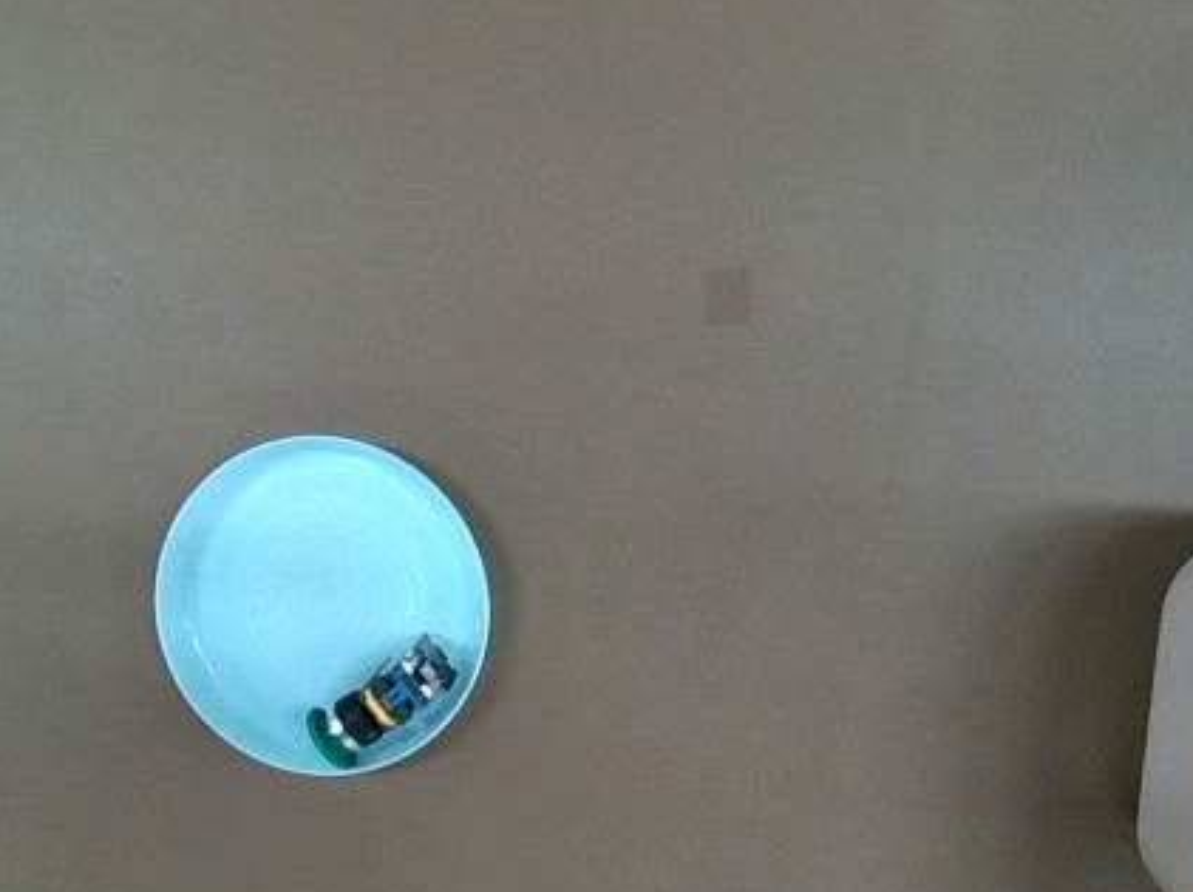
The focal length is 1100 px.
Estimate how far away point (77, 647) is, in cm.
62.4
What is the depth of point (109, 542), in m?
0.615
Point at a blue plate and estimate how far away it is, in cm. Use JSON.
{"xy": [315, 550], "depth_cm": 59.8}
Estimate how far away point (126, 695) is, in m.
0.623
